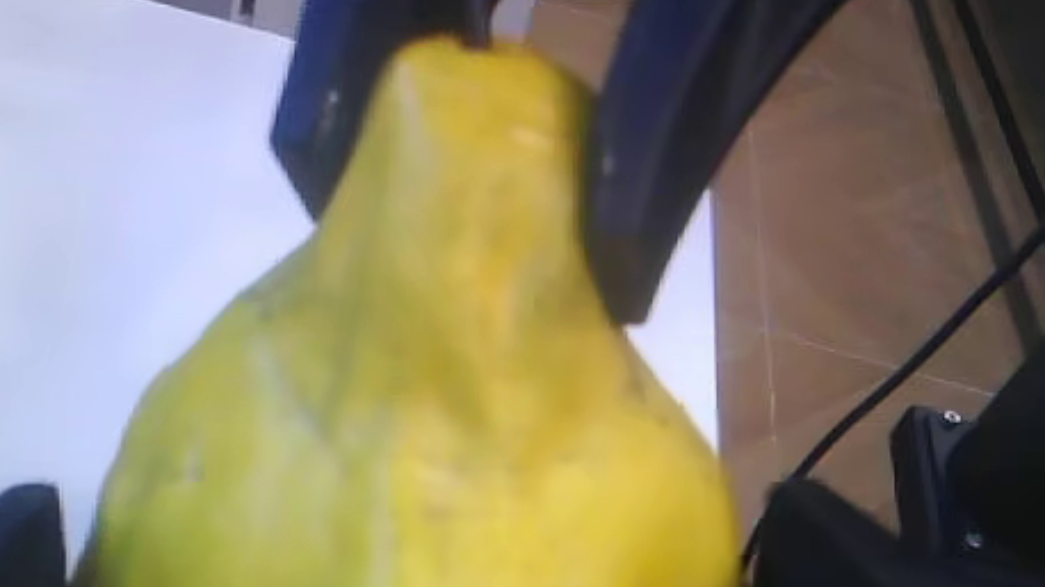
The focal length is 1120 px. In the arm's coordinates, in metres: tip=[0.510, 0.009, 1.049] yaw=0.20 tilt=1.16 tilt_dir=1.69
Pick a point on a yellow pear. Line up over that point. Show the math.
Yellow pear: at (411, 585)
Where the gripper would land: (410, 557)
Gap right in the image ≈ -0.004 m
Gap up in the image ≈ -0.016 m
Image right, in the arm's axes = (cos(yaw), sin(yaw)) = (cos(0.20), sin(0.20)) = (0.980, 0.199)
Image up, in the arm's axes = (-sin(yaw), cos(yaw)) = (-0.199, 0.980)
Move = gap right × image right + gap up × image up = -0.004 × (0.980, 0.199) + (-0.016) × (-0.199, 0.980) = (-0.001, -0.016) m
Goal = tip + move = (0.510, 0.009) + (-0.001, -0.016) = (0.509, -0.007) m
Distance to move = √((-0.001)² + (-0.016)²) = 0.016 m
Lined up to begin with (within 0.02 m)? 0.016 < 0.02, so yes
